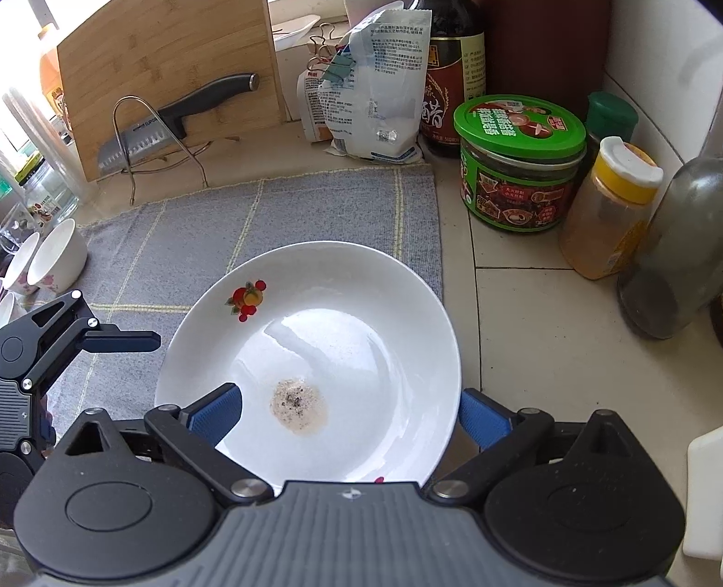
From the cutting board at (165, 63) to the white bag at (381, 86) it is 24.6 centimetres.
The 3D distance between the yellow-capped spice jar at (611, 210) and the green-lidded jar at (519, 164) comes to 6.6 centimetres.
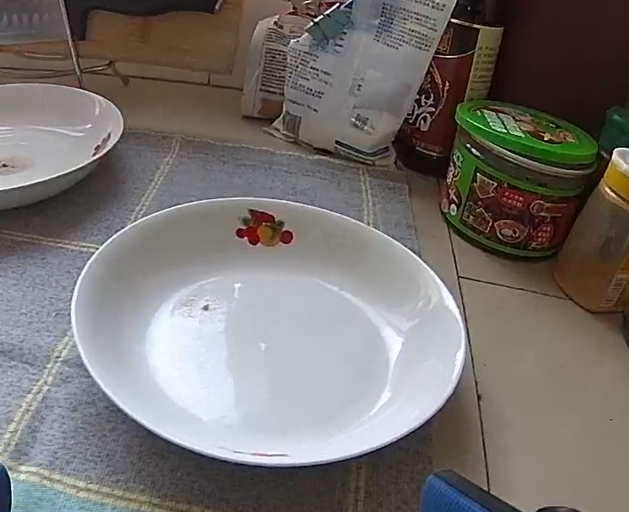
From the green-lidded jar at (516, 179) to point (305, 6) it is 23.5 centimetres.
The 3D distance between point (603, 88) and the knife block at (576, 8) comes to 6.7 centimetres.
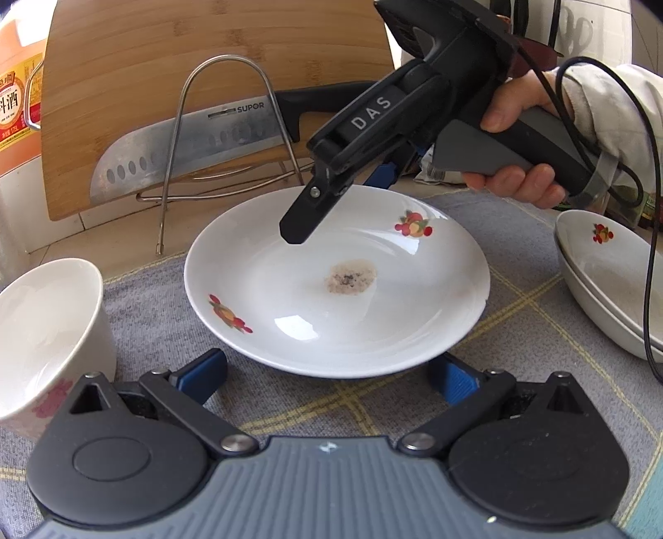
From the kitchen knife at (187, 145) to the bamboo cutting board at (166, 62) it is 8.2 centimetres.
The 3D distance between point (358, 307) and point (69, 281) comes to 16.8 centimetres.
